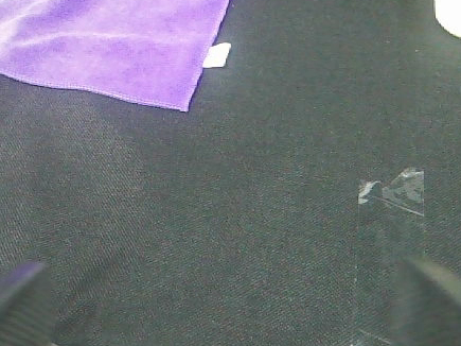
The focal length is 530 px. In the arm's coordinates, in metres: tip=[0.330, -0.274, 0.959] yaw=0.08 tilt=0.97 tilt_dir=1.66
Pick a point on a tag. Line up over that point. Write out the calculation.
Tag: at (218, 54)
Where the gripper would land: below the image
Gap right in the image ≈ 0.003 m
Gap up in the image ≈ 0.283 m
Image right, in the arm's axes = (cos(yaw), sin(yaw)) = (cos(0.08), sin(0.08)) = (0.997, 0.080)
Image up, in the arm's axes = (-sin(yaw), cos(yaw)) = (-0.080, 0.997)
Move = gap right × image right + gap up × image up = 0.003 × (0.997, 0.080) + 0.283 × (-0.080, 0.997) = (-0.020, 0.282) m
New position = tip + move = (0.330, -0.274) + (-0.020, 0.282) = (0.310, 0.008) m
Length of the move = √((-0.020)² + 0.282²) = 0.283 m
Lined up before the move (within 0.02 m)? 0.283 ≥ 0.02, so no
